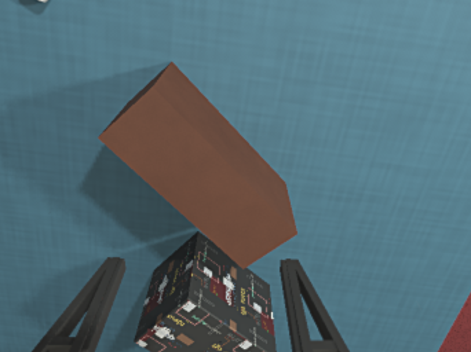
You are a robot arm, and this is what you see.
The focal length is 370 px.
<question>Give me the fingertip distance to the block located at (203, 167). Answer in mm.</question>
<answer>104 mm</answer>
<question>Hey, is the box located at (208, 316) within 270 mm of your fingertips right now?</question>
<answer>yes</answer>
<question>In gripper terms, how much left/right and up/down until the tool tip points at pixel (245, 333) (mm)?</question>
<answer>right by 19 mm and down by 151 mm</answer>
